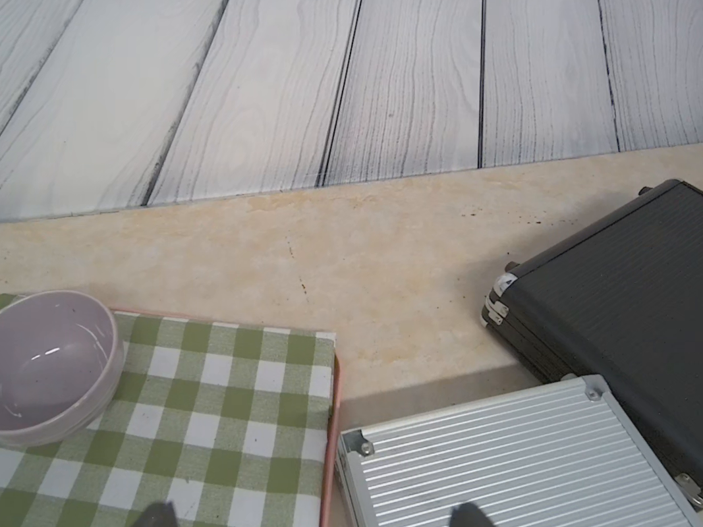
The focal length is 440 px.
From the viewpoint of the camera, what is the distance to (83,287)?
415 mm

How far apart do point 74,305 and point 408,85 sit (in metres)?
0.42

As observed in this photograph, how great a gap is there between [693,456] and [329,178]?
0.43 metres

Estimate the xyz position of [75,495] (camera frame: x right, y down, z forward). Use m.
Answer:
(-0.196, 0.154, 0.291)

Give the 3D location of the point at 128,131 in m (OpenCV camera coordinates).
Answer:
(-0.244, -0.134, 0.457)

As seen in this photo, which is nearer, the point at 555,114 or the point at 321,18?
the point at 321,18

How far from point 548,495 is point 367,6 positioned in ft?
1.46

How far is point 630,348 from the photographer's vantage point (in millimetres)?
370

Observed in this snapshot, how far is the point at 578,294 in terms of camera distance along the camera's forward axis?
15.73 inches

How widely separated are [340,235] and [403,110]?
0.17m

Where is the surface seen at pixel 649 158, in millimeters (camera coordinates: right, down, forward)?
(417, -140, 688)

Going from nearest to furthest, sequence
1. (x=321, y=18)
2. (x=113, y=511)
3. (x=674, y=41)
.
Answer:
1. (x=113, y=511)
2. (x=321, y=18)
3. (x=674, y=41)

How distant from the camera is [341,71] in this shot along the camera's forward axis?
1.648 ft

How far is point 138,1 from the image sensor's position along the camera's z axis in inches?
15.80

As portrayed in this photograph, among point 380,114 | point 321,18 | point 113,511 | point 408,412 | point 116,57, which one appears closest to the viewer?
point 113,511

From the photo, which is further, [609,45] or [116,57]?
[609,45]

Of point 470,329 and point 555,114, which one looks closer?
point 470,329

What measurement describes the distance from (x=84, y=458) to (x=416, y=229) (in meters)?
0.39

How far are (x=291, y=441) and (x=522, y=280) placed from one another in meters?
0.23

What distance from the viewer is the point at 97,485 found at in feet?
0.97

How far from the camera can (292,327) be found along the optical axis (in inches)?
15.71

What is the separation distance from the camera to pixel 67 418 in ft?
0.90

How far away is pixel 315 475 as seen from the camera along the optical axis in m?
0.32
